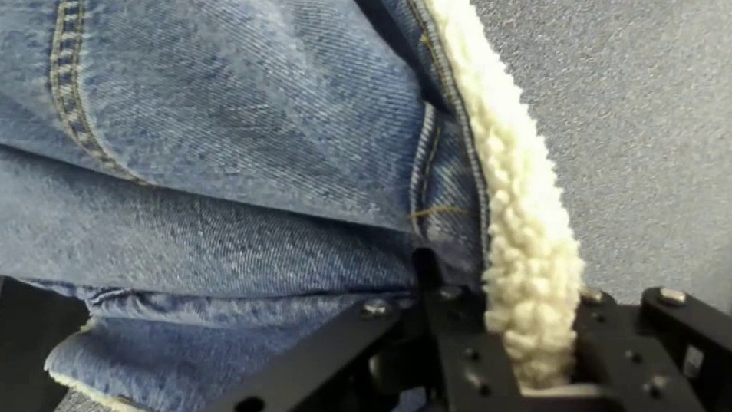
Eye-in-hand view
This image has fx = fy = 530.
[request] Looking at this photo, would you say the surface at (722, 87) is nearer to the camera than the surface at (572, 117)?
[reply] no
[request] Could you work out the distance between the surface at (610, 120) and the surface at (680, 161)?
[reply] about 0.66m
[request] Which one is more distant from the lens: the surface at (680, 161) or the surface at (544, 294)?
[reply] the surface at (680, 161)
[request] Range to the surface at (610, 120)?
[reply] about 2.20m
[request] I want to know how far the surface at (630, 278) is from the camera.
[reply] about 2.65m
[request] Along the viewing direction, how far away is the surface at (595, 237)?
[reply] about 2.39m
